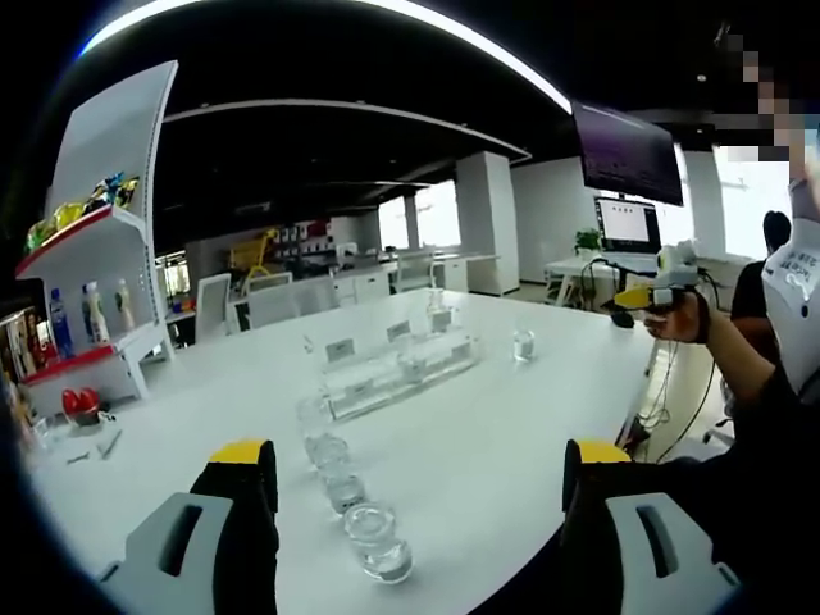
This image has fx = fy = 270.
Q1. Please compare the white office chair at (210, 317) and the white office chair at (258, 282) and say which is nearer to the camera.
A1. the white office chair at (210, 317)

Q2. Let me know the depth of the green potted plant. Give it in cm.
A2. around 247.5 cm

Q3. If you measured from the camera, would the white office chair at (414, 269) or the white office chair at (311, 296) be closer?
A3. the white office chair at (311, 296)

